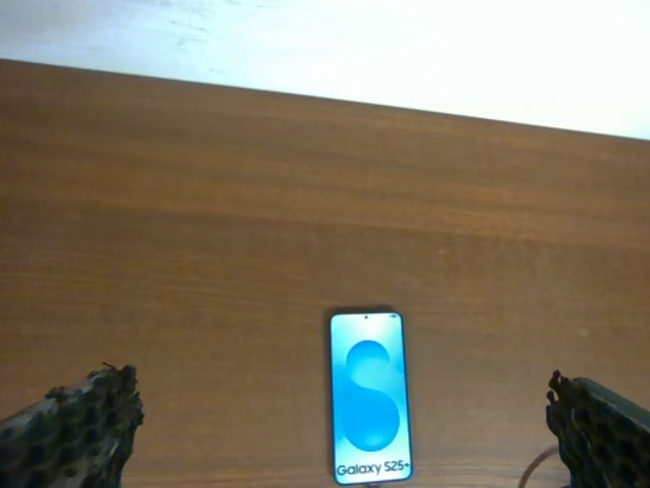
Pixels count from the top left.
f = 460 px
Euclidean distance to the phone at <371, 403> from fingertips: 36.7 cm.
